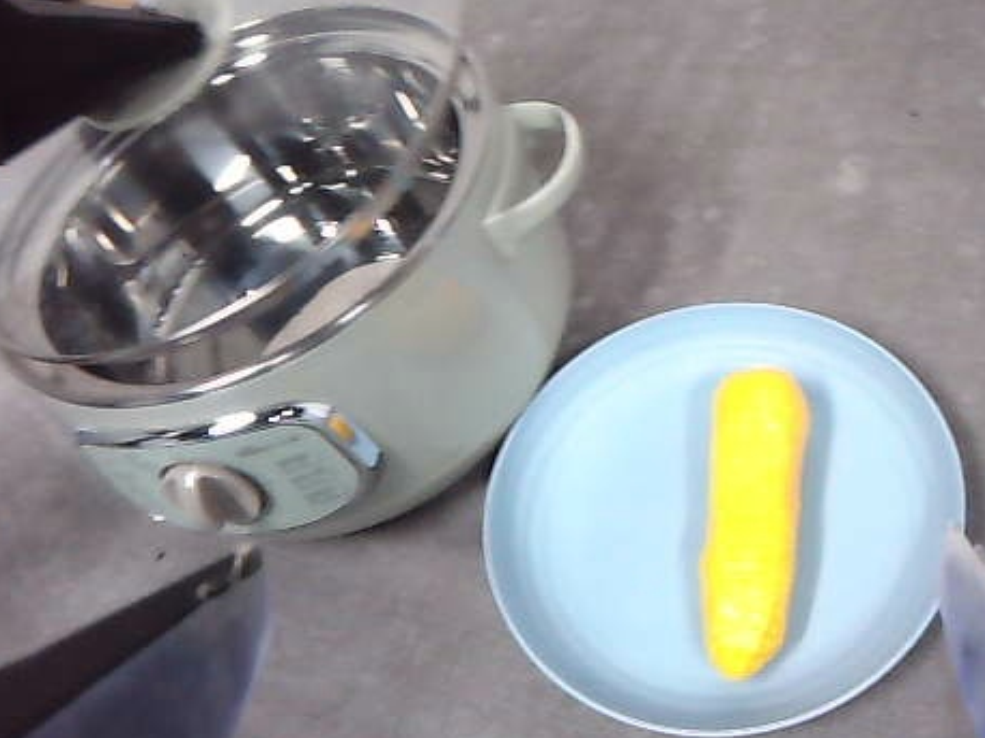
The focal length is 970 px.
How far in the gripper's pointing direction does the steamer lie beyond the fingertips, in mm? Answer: 246 mm
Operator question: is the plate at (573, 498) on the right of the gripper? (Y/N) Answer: N
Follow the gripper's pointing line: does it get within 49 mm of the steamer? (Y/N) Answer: N
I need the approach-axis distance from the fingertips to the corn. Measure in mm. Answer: 219 mm
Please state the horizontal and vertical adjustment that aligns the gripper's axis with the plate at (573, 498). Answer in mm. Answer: left: 17 mm, down: 135 mm
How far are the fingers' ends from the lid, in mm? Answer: 441 mm
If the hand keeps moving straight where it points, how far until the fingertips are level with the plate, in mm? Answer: 278 mm
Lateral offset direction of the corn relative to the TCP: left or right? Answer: right
